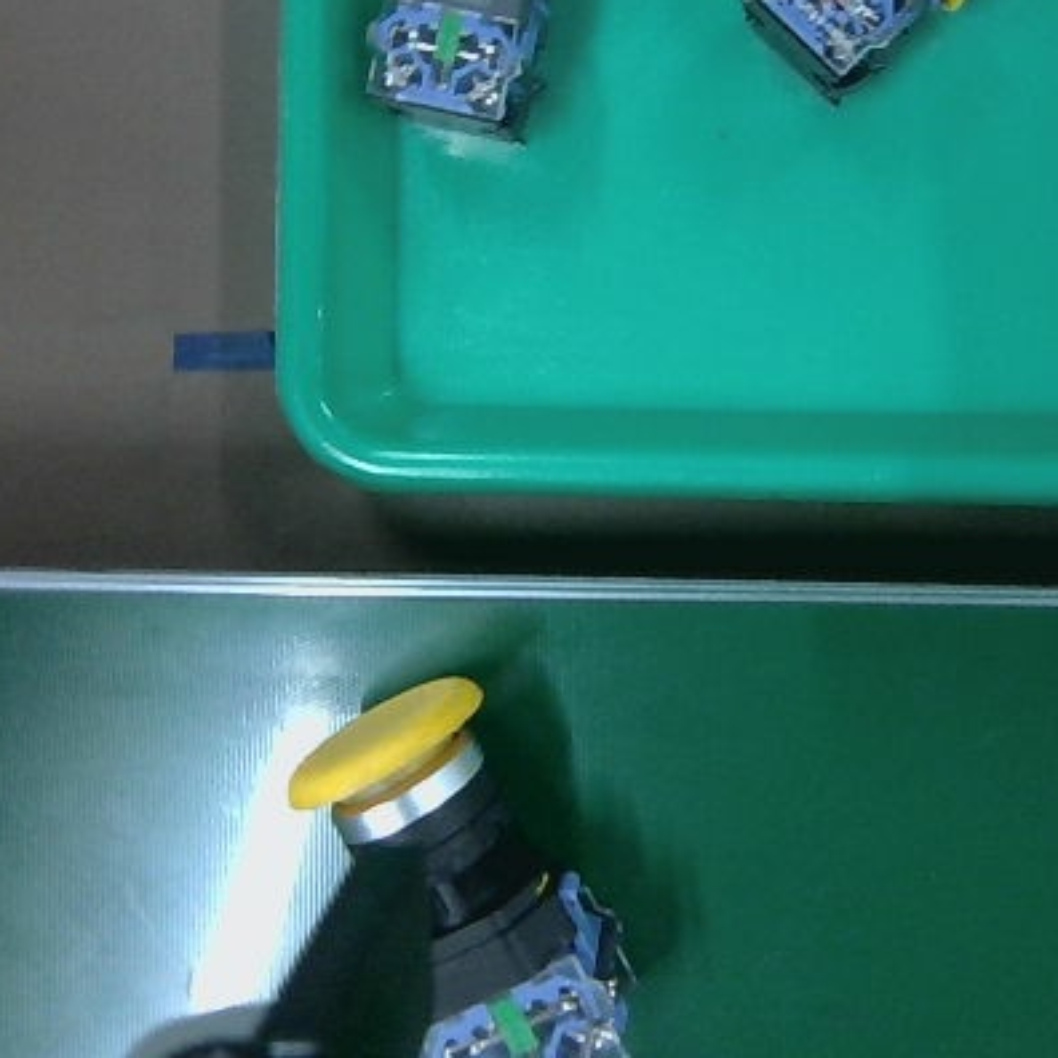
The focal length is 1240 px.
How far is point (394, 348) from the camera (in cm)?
31.4
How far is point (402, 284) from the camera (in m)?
0.315
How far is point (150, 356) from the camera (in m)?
0.319
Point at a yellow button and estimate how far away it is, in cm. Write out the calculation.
Location: (407, 730)
Endpoints: (289, 792), (482, 695)
Size in the image = √((482 − 289)² + (792 − 695)²) = 216 px
Actual size ≈ 4.0 cm
Depth = focal length × actual size / size in the image = 1240 × 4.0 / 216 = 23.0 cm
